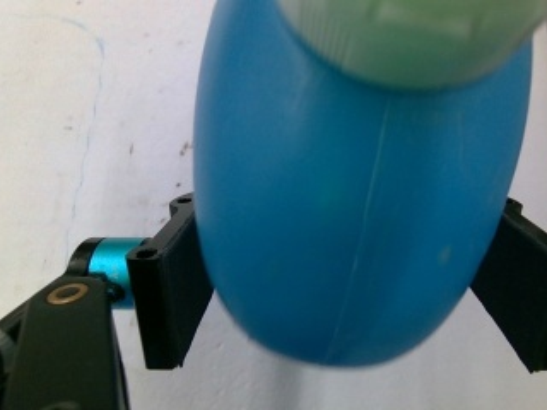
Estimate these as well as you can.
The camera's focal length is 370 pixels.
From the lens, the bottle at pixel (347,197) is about 6.6 centimeters away.
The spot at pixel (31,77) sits 23.8 centimeters from the camera.
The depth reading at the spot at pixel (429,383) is 19.1 centimeters.
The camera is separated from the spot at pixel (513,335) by 8.0 centimeters.
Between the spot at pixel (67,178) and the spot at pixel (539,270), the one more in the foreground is the spot at pixel (539,270).
